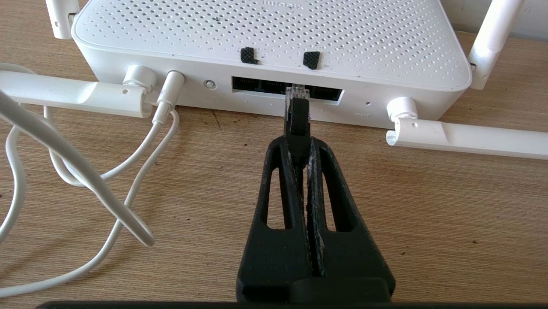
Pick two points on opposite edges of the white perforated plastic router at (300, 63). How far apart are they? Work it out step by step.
Physical span: about 18.9 cm
Endpoints: (89, 63), (469, 63)
Span in pixels = 469 - 89 = 380 px
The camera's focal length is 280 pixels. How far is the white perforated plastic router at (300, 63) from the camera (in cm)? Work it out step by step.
Distance from the camera = focal length * physical span / span in pixels = 280 * 18.9 / 380 = 13.9 cm
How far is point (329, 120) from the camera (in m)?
0.153
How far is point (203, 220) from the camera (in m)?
0.123
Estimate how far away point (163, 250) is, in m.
0.115
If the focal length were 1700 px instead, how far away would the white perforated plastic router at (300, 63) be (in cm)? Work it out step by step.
Distance from the camera = focal length * physical span / span in pixels = 1700 * 18.9 / 380 = 84.6 cm
